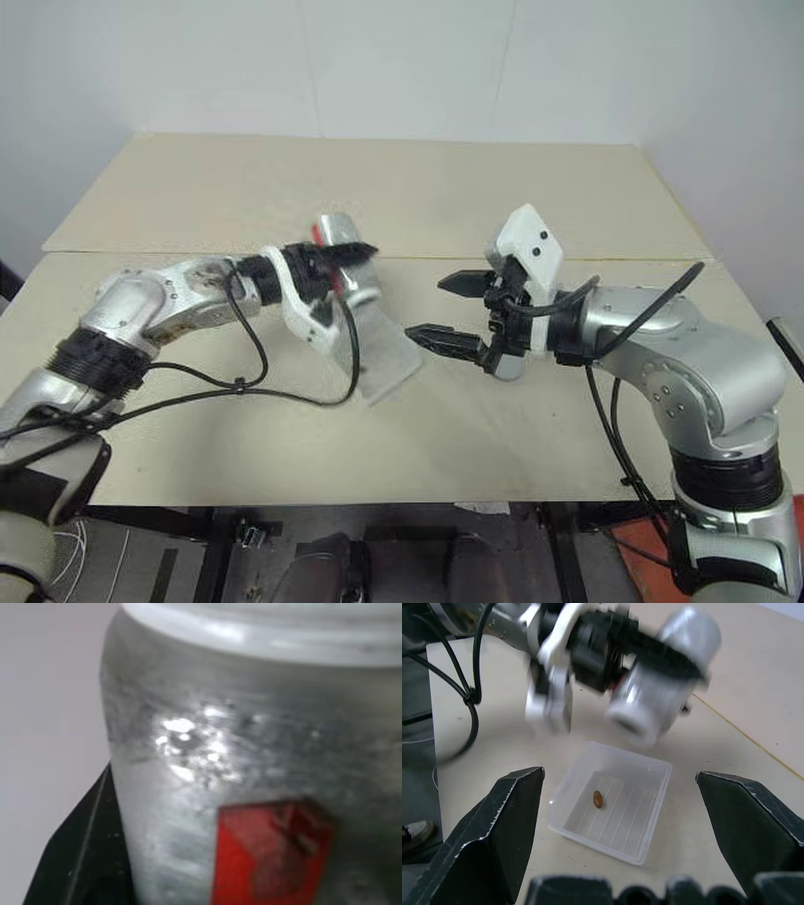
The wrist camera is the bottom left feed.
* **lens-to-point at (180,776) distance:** 56 millimetres.
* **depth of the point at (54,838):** 67 millimetres.
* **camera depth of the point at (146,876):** 63 millimetres.
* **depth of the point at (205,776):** 55 millimetres.
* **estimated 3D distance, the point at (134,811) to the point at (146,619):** 25 millimetres.
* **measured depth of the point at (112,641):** 59 millimetres.
